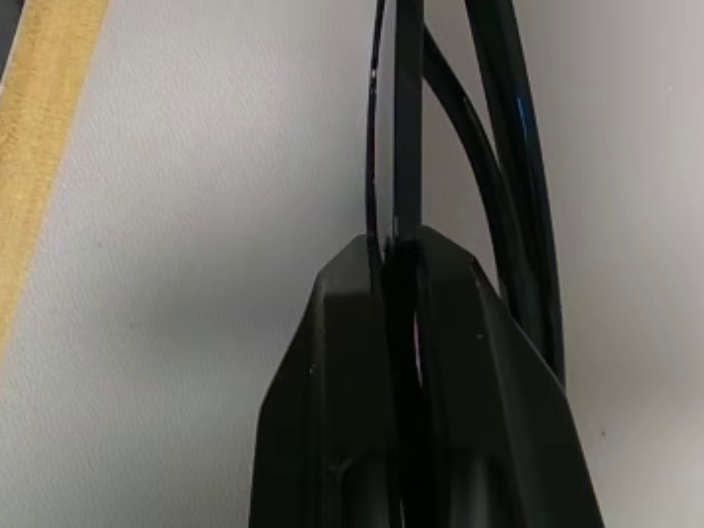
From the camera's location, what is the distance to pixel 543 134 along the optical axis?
158 mm

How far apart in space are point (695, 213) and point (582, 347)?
1.52 inches

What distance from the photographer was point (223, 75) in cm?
14.8

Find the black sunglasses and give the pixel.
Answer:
(452,83)

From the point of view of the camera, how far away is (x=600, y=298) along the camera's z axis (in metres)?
0.155

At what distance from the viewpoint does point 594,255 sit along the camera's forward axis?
0.514ft

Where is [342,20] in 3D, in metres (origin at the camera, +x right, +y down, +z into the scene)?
(-0.002, -0.049, 0.154)

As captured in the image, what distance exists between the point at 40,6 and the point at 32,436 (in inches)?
3.11

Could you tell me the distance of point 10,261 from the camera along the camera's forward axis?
0.136m

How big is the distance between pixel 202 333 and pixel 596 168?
86 millimetres

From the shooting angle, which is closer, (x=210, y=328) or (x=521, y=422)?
(x=521, y=422)

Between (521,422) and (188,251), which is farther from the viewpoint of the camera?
(188,251)

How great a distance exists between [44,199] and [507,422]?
94 millimetres

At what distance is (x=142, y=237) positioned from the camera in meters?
0.141

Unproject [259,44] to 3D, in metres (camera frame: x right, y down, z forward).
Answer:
(-0.018, -0.043, 0.151)

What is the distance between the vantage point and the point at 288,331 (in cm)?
14.3

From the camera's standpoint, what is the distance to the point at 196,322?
0.462ft
